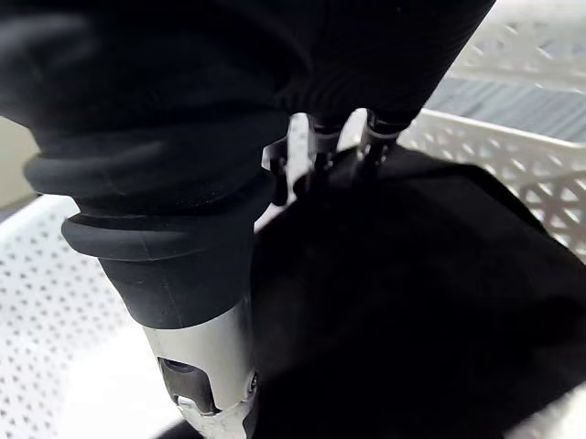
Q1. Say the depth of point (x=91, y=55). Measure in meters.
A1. ~0.037 m

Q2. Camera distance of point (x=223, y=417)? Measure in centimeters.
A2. ~8.3 cm

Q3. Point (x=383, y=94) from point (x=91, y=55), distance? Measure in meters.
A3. ~0.062 m

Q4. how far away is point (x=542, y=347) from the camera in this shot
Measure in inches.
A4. ~4.9 in

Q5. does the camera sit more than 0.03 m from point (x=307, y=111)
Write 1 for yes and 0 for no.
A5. 1

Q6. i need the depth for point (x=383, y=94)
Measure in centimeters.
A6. ~7.1 cm

